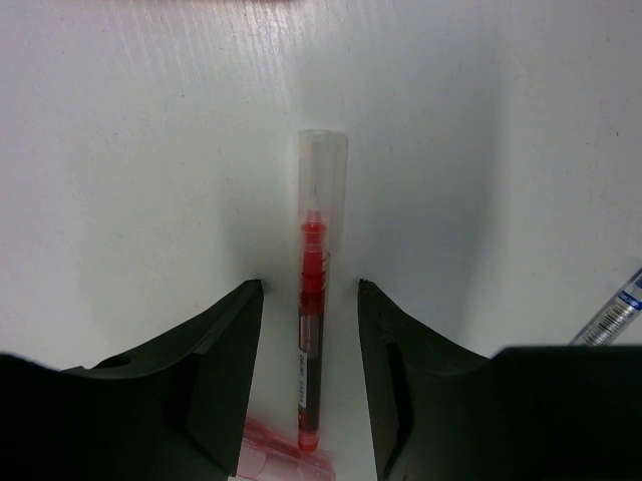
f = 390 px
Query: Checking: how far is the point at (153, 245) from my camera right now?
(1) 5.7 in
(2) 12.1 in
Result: (1) 5.7 in
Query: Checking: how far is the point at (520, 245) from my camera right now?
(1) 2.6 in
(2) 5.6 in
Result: (2) 5.6 in
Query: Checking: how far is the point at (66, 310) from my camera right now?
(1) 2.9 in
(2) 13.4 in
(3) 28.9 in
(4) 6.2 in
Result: (4) 6.2 in
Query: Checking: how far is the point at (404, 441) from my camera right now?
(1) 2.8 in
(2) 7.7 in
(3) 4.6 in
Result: (1) 2.8 in
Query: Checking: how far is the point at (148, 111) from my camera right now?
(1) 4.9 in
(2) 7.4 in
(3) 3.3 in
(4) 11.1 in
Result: (1) 4.9 in
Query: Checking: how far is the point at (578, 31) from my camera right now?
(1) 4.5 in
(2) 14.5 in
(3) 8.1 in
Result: (1) 4.5 in
